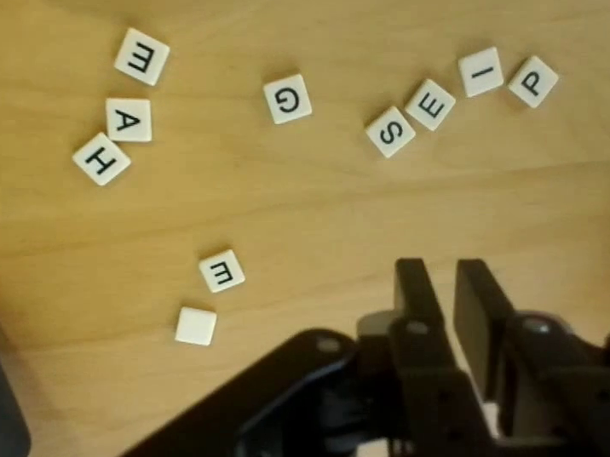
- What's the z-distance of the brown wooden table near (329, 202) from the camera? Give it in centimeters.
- 31.5 centimeters
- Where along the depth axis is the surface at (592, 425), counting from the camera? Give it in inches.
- 3.5 inches
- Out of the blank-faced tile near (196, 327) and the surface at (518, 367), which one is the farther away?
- the blank-faced tile near (196, 327)
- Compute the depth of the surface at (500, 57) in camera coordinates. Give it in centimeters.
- 29.6 centimeters
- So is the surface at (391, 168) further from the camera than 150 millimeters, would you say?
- yes
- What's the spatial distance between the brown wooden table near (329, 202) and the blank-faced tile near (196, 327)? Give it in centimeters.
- 9.6 centimeters
